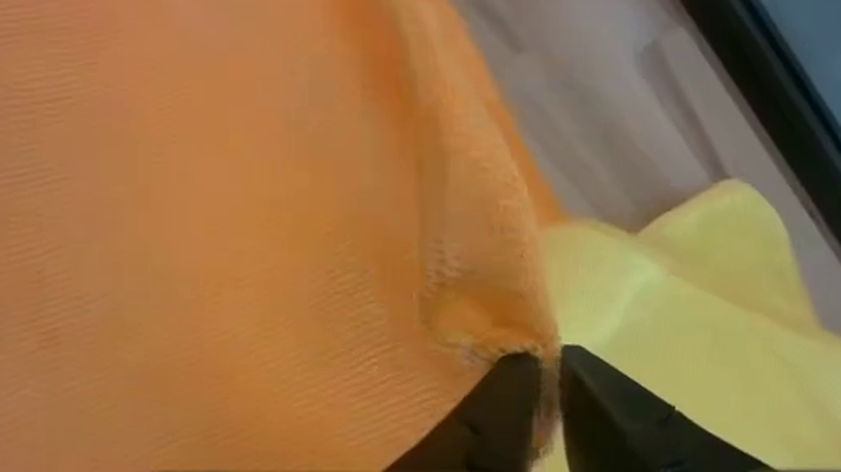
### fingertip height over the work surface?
75 mm

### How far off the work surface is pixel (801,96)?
16 mm

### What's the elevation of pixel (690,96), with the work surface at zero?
0 mm

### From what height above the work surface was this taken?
174 mm

